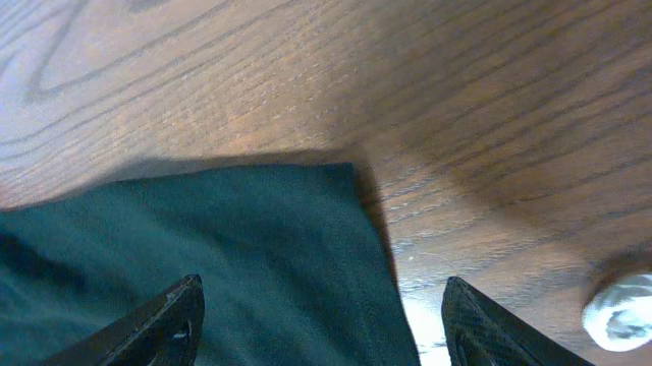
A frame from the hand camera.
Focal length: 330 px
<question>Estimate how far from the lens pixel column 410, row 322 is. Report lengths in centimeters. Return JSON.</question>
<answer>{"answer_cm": 14.6}</answer>
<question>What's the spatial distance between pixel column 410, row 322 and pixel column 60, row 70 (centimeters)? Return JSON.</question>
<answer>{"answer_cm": 30.2}</answer>
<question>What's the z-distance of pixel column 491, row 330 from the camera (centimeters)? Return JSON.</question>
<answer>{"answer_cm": 6.9}</answer>
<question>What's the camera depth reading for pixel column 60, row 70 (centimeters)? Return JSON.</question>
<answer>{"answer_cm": 25.3}</answer>
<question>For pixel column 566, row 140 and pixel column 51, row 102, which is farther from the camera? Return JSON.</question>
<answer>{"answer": "pixel column 51, row 102"}</answer>
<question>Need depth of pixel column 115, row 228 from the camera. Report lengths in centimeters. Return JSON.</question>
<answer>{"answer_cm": 21.4}</answer>
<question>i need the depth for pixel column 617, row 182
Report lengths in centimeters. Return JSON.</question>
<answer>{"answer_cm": 11.5}</answer>
